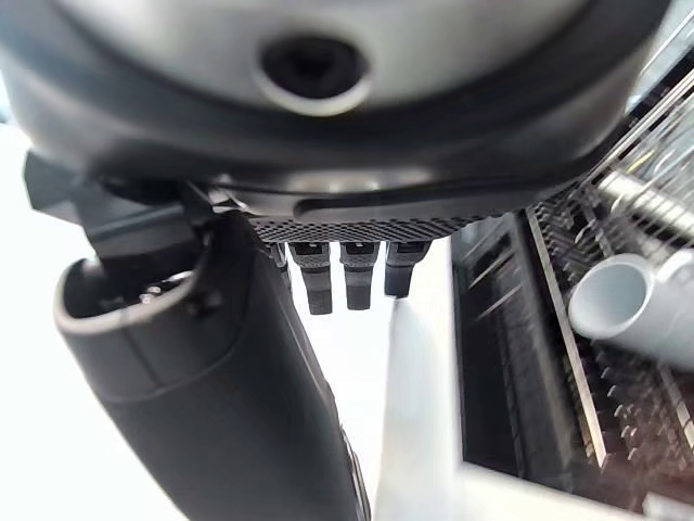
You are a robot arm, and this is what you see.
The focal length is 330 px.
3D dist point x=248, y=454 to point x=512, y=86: 7 centimetres
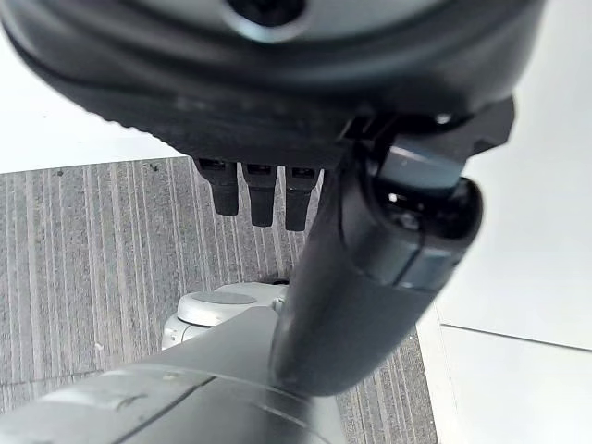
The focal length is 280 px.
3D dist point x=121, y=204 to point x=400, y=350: 68 centimetres
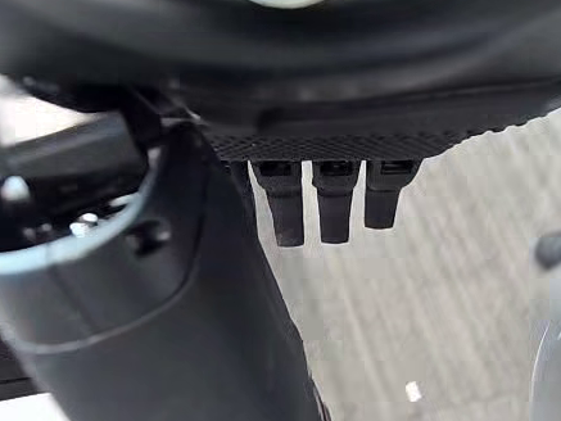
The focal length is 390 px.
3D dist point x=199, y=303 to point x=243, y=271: 1 centimetre
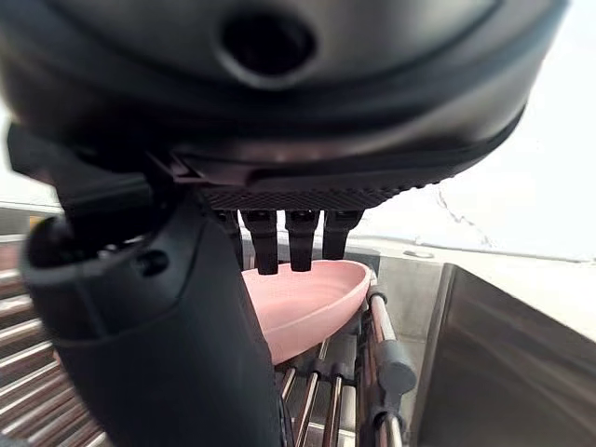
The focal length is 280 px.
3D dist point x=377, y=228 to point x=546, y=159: 25 centimetres
